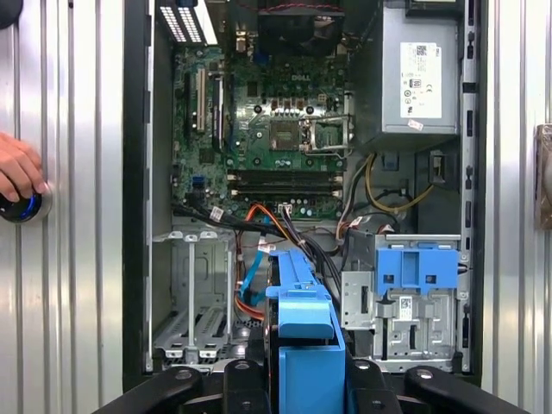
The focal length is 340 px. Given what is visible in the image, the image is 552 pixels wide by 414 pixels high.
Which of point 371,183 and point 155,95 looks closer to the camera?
point 155,95

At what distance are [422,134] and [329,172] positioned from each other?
0.498 feet

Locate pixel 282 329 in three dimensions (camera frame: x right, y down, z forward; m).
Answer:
(0.003, 0.037, 0.106)

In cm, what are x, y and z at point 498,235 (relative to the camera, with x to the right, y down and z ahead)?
(34.2, 3.7, 51.7)

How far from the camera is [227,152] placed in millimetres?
482

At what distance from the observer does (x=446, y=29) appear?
35.0cm

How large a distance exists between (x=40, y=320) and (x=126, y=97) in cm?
38.5

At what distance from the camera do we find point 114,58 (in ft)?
1.653

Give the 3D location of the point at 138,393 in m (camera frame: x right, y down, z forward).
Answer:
(-0.038, 0.051, 0.094)

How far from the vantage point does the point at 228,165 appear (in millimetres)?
488

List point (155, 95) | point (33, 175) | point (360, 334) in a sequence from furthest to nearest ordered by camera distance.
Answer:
point (33, 175) → point (155, 95) → point (360, 334)

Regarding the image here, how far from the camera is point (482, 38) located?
1.103ft

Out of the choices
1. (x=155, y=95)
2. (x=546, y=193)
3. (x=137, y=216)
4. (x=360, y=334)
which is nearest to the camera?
(x=137, y=216)

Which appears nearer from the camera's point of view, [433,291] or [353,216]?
[433,291]

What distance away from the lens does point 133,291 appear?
0.332 m

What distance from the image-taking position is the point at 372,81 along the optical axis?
38.5 centimetres

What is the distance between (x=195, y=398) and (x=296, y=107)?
442 millimetres

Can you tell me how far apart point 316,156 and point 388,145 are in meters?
0.106

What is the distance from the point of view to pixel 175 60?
48.5cm

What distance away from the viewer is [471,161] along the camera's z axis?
0.342 meters

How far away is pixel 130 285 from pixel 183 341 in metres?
0.089

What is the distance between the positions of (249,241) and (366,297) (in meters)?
0.171

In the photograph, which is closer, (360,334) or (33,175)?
(360,334)
